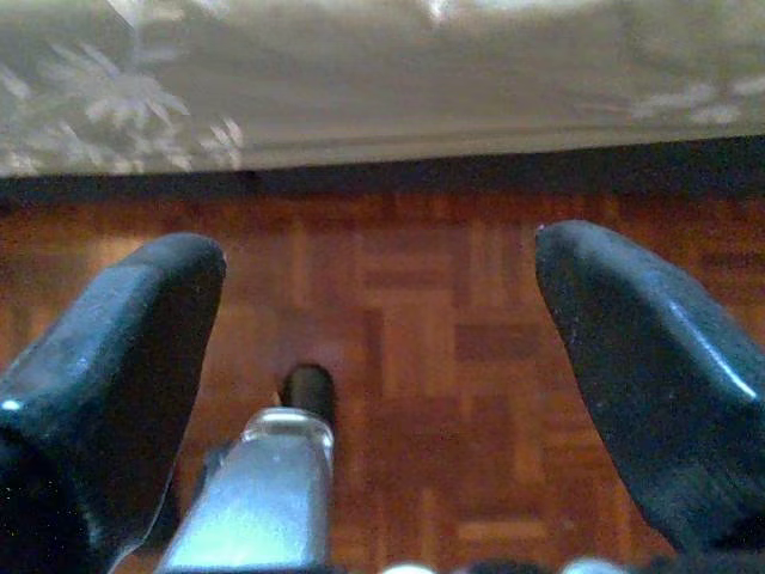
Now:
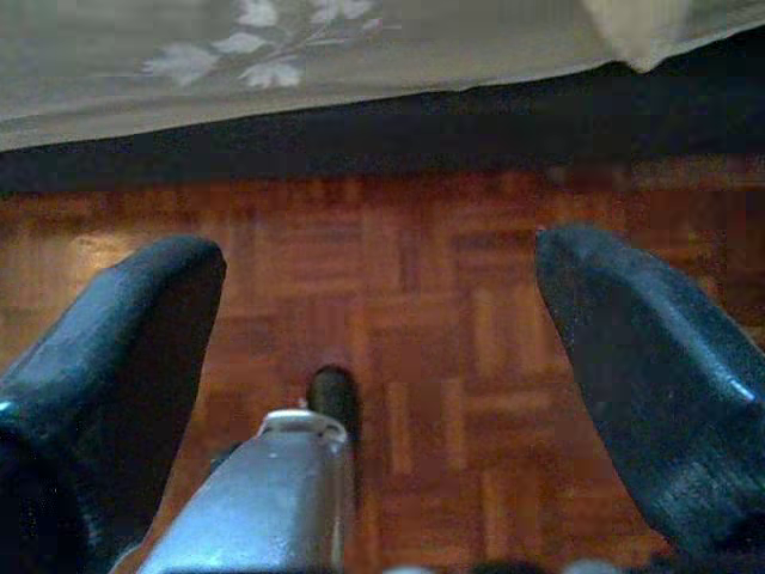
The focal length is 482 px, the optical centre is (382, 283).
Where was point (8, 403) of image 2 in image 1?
on the gripper
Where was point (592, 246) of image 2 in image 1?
on the gripper
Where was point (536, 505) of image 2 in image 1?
hidden
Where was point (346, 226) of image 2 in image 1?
hidden
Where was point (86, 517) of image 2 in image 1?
on the gripper
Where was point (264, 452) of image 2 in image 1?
moved
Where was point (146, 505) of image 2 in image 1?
on the gripper
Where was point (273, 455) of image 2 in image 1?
moved
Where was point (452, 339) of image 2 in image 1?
hidden
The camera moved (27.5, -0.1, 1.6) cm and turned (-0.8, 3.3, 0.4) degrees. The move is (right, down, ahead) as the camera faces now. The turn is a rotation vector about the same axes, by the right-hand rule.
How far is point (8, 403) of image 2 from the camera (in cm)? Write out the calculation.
In image 1: it moves with the camera, so can't triangulate
Depth ~ 5.3 cm
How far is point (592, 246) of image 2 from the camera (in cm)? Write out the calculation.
In image 1: it moves with the camera, so can't triangulate
Depth ~ 8.3 cm
